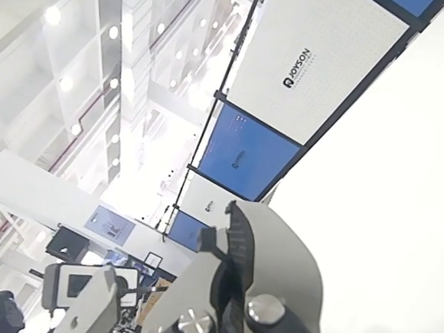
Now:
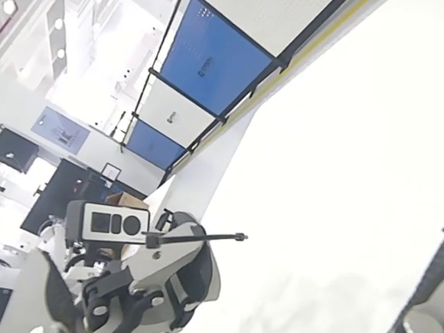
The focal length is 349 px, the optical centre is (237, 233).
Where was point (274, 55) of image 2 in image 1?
[301, 143]
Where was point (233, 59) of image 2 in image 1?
[263, 151]
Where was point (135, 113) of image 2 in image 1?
[176, 205]
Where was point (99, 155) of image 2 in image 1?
[143, 245]
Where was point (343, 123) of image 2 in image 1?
[355, 171]
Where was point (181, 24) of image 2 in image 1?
[216, 126]
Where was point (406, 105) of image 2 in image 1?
[415, 137]
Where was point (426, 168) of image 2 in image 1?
out of view
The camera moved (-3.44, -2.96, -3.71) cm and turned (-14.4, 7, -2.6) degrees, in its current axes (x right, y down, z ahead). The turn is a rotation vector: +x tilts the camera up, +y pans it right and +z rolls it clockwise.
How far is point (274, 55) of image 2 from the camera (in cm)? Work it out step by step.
In image 1: (301, 143)
Lens distortion: small
Corrected for the turn = (301, 143) rotated by (14.4, -7, 2.6) degrees = (268, 46)
Shift in y = 46 - 55 = -9 px, too small to triangulate
Depth: about 285.2 cm
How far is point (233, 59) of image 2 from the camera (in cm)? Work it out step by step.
In image 1: (263, 151)
Lens distortion: small
Corrected for the turn = (263, 151) rotated by (14.4, -7, 2.6) degrees = (227, 51)
Shift in y = 51 - 59 = -8 px, too small to triangulate
Depth: about 302.8 cm
